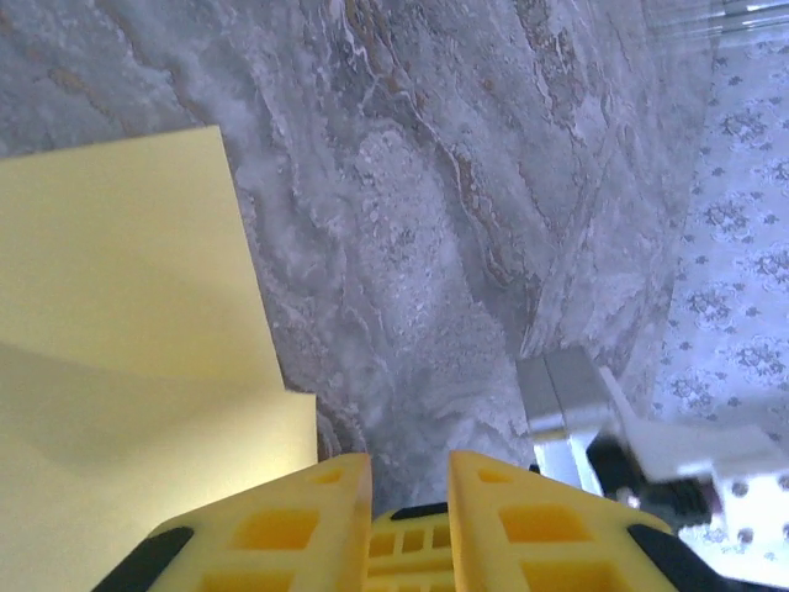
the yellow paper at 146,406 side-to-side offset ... Left: 64 millimetres
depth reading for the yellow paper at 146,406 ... 118 millimetres
